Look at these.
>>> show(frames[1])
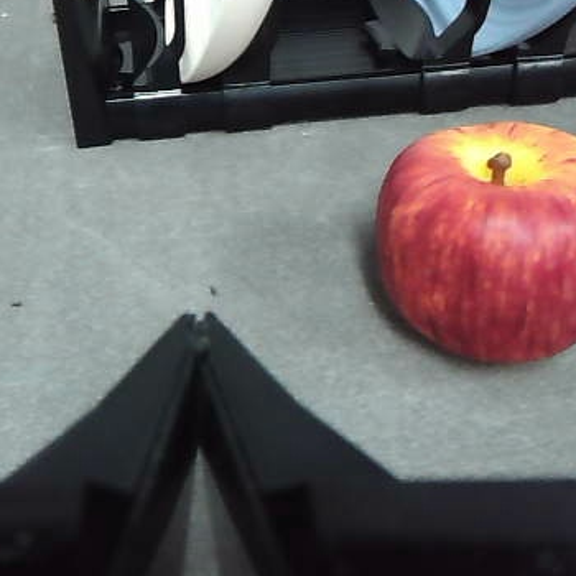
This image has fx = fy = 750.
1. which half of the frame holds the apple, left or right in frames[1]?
right
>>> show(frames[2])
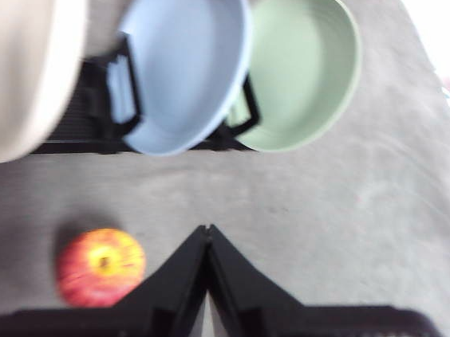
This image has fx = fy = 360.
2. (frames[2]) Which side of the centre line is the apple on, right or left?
left
